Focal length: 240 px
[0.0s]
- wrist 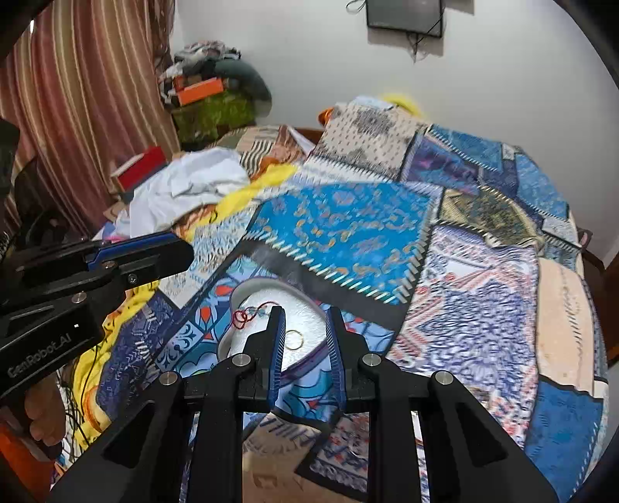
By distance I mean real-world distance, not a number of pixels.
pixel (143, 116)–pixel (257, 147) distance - 107.8 centimeters
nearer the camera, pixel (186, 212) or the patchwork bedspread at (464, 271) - the patchwork bedspread at (464, 271)
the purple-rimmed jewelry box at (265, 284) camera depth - 22.7 centimeters
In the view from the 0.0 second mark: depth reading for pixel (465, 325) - 16.2 centimeters
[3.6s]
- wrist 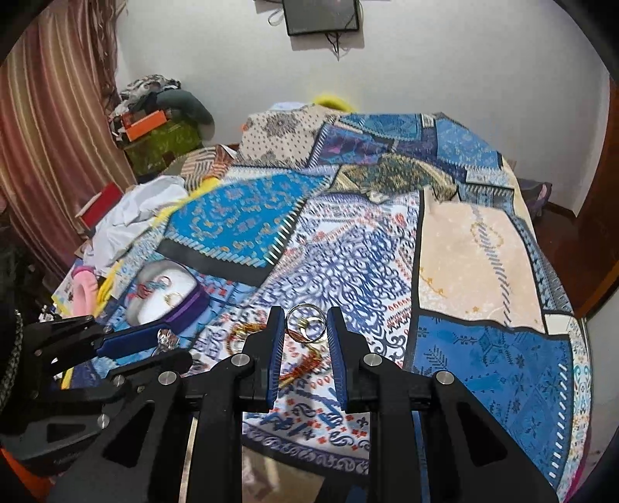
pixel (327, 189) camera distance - 41.3 centimeters
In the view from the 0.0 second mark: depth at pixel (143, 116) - 118.2 centimeters
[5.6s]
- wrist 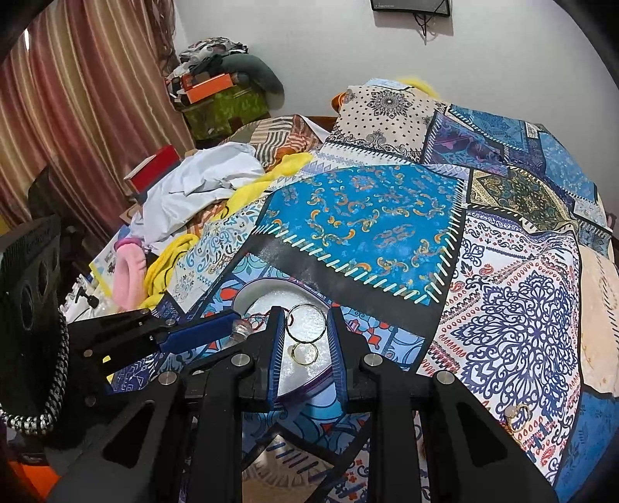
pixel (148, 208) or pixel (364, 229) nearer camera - pixel (364, 229)
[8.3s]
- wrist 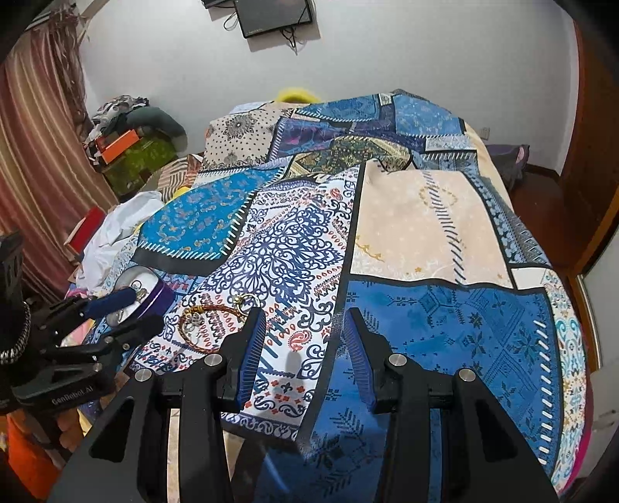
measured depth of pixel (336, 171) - 39.7 centimeters
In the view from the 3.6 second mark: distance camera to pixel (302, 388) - 14.4 centimeters
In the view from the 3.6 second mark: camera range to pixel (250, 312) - 19.4 centimeters
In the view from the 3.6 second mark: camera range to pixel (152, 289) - 25.0 centimeters
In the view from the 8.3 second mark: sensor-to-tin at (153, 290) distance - 23.7 centimeters
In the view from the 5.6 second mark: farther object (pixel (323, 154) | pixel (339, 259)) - pixel (323, 154)
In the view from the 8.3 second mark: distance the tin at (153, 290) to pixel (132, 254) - 19.8 centimeters
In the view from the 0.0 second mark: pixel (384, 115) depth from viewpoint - 51.4 centimeters
